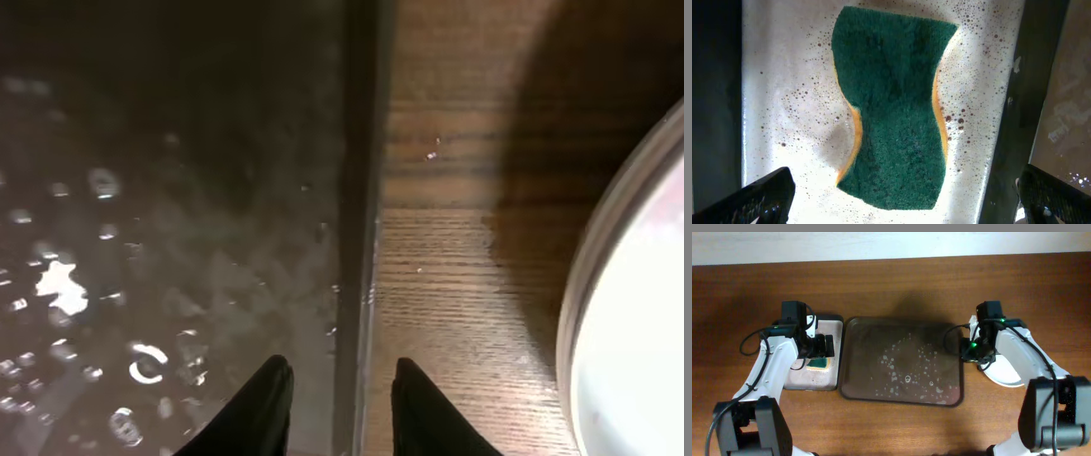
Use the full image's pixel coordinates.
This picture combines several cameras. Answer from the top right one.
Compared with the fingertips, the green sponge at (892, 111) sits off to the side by 0.007 m left.
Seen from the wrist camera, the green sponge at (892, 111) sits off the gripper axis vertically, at 0.010 m up.
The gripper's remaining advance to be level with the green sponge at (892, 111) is 0.040 m.
